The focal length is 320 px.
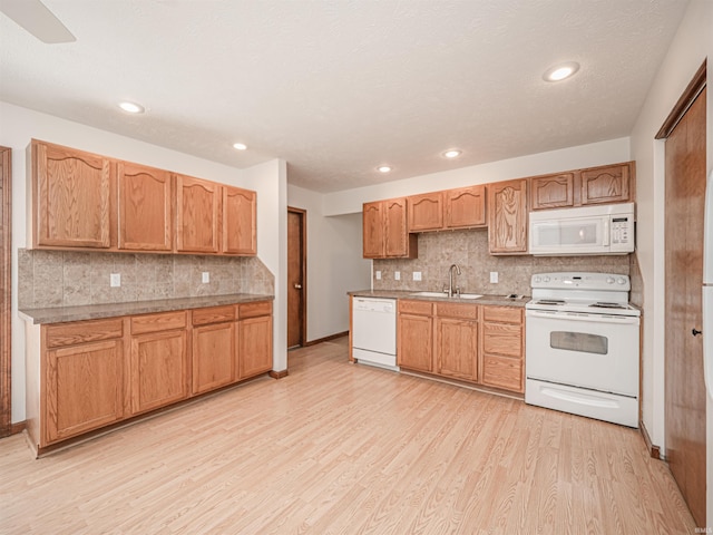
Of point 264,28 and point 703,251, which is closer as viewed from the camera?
point 703,251

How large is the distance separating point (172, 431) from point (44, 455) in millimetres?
735

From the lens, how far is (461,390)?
3.28 metres

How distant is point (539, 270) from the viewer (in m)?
3.45

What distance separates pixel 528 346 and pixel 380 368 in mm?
1739

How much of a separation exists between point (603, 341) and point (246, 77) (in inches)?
128

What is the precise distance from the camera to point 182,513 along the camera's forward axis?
5.37ft

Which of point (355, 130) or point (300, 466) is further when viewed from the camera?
point (355, 130)

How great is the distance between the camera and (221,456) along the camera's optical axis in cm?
213

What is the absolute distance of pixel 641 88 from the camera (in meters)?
2.21

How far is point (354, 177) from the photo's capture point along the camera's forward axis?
438cm

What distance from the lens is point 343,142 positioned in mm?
3129

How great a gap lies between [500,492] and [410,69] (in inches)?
98.5

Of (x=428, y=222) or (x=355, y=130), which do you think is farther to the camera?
(x=428, y=222)

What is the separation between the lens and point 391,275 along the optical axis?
15.2ft

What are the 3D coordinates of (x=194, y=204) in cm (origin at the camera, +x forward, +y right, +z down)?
(319, -159, -62)

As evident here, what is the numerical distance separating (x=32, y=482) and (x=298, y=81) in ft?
9.44

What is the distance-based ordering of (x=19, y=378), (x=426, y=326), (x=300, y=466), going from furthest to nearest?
(x=426, y=326), (x=19, y=378), (x=300, y=466)

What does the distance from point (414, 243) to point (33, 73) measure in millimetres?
3691

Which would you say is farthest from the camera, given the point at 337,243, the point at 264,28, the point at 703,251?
the point at 337,243

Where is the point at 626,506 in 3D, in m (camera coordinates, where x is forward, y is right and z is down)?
(1.67, 1.39, 1.23)

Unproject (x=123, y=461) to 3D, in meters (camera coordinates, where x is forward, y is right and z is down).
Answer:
(2.07, -1.49, 1.24)

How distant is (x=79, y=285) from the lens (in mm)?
2713
